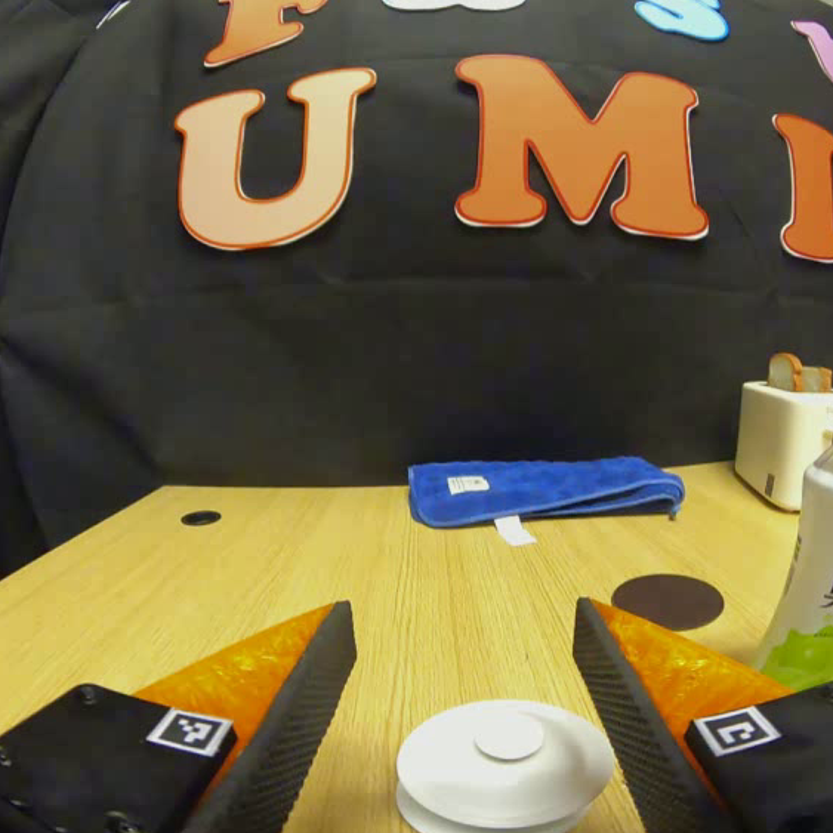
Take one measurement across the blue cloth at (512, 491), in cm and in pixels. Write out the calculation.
True span ~ 35.5 cm
Edge pixels: (408, 497), (682, 482)
Span in pixels = sqrt((682 - 408)**2 + (497 - 482)**2) = 274 px
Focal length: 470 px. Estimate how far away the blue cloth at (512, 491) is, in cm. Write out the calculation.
Distance from the camera = focal length * true span / span in pixels = 470 * 35.5 / 274 = 60.9 cm
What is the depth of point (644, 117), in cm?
52.5
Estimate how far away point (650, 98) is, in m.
0.514
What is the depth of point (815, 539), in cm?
15.4
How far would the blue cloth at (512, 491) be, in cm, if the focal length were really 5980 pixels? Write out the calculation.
Distance from the camera = focal length * true span / span in pixels = 5980 * 35.5 / 274 = 774.8 cm
